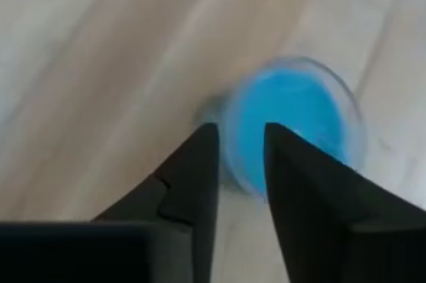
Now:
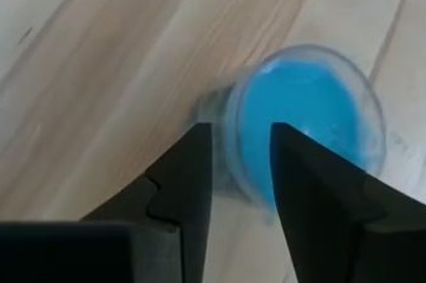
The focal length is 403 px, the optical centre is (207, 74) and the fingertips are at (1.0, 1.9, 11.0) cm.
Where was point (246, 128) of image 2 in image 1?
[243, 127]
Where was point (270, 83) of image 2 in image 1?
[265, 89]
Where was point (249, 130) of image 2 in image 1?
[246, 129]
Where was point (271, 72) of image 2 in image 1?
[266, 79]
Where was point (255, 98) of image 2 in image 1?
[252, 101]
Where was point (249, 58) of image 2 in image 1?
[248, 66]
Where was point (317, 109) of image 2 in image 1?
[306, 113]
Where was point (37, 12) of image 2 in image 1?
[61, 27]
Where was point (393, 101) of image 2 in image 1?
[378, 109]
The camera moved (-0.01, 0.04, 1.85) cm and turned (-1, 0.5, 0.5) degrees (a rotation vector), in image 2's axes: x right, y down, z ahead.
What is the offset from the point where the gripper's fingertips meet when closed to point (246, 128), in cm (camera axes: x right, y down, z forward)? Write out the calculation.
Same point in image 1: (243, 127)
Lens distortion: small
Corrected for the turn = (243, 127) rotated by (1, -0.5, -0.5) degrees = (240, 120)
Disparity in y = 120 - 128 = -8 px, too small to triangulate
Depth by eye ~ 13.0 cm
Right of the camera = (x - centre x) * depth / focal length = (246 - 207) * 13.0 / 403 = 1.3 cm
Down from the camera = (y - centre y) * depth / focal length = (128 - 74) * 13.0 / 403 = 1.7 cm
Offset = (right, down, depth) - fingertips = (1.3, 1.7, 13.0) - (1.0, 1.9, 11.0) = (0.3, -0.2, 2.0) cm
Between the fingers? no
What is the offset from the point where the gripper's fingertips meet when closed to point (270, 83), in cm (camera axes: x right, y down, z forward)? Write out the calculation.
Same point in image 1: (265, 89)
Lens distortion: small
Corrected for the turn = (265, 89) rotated by (1, -0.5, -0.5) degrees = (261, 81)
Disparity in x = 261 - 270 = -9 px, too small to triangulate
Depth by eye ~ 13.6 cm
Right of the camera = (x - centre x) * depth / focal length = (270 - 207) * 13.6 / 403 = 2.1 cm
Down from the camera = (y - centre y) * depth / focal length = (83 - 74) * 13.6 / 403 = 0.3 cm
Offset = (right, down, depth) - fingertips = (2.1, 0.3, 13.6) - (1.0, 1.9, 11.0) = (1.1, -1.6, 2.6) cm
Between the fingers? no
